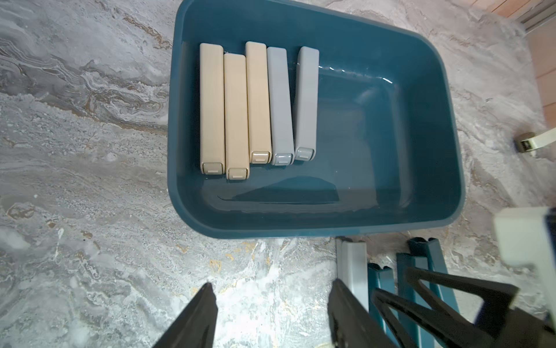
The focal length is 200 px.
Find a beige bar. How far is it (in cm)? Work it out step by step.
Pixel: (236, 127)
Edge pixels: (235, 54), (237, 179)
Size in the image = sqrt((237 - 235)^2 + (179 - 54)^2) = 125 px
Physical size: about 14.1 cm
Depth = focal length * physical size / size in the image = 200 * 14.1 / 125 = 22.6 cm
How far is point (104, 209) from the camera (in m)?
0.214
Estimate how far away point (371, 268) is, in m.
0.264
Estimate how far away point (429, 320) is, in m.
0.146
